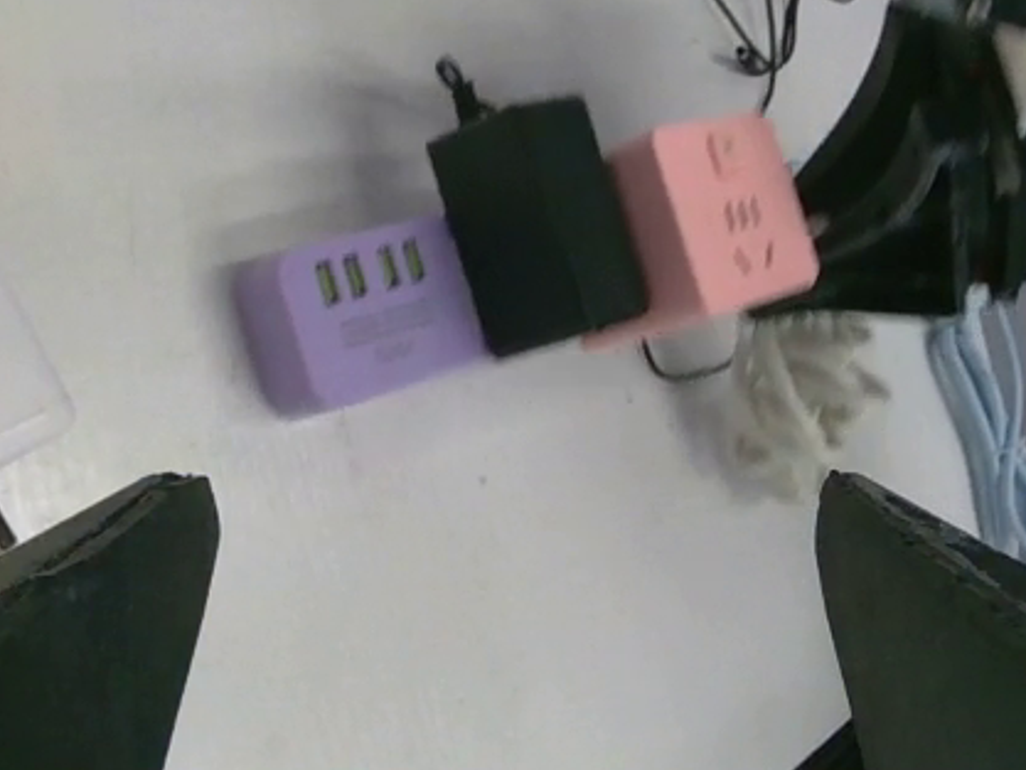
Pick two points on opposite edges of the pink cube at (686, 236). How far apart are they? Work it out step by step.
Actual span ≈ 6.0 cm
Opposite edges: (657, 129), (709, 319)
Span in pixels = √((709 - 657)² + (319 - 129)²) = 197 px
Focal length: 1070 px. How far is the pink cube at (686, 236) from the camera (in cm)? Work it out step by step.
Depth = focal length × actual span / span in pixels = 1070 × 6.0 / 197 = 32.6 cm
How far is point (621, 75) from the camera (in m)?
0.485
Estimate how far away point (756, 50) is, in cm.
57.5
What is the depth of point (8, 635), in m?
0.091
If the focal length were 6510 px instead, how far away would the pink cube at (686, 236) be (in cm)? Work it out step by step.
Depth = focal length × actual span / span in pixels = 6510 × 6.0 / 197 = 198.3 cm
